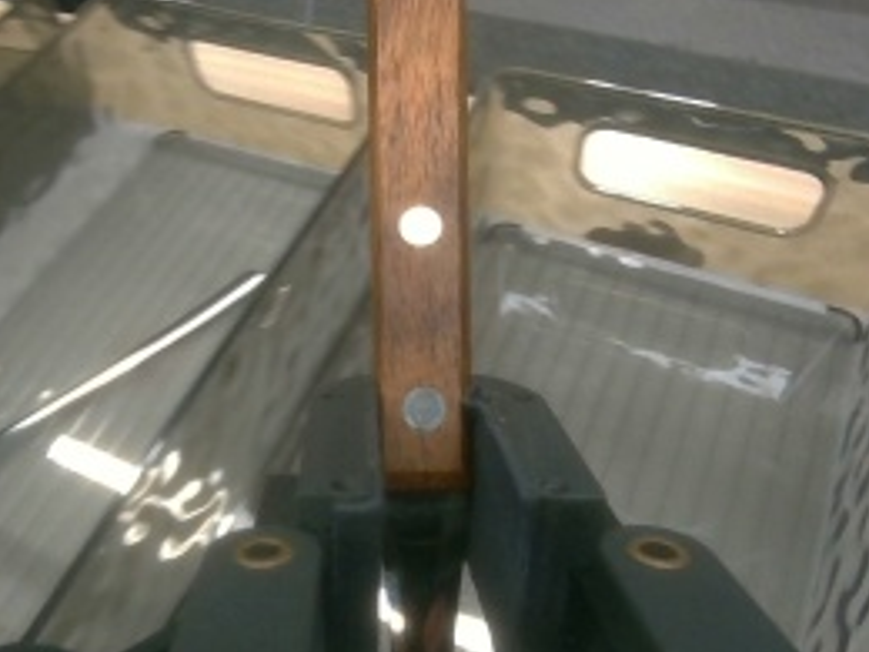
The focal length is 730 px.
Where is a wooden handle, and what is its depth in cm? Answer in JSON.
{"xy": [429, 195], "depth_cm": 9.2}
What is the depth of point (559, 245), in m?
0.311
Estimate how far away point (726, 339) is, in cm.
28.0
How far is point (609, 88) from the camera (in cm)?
24.6
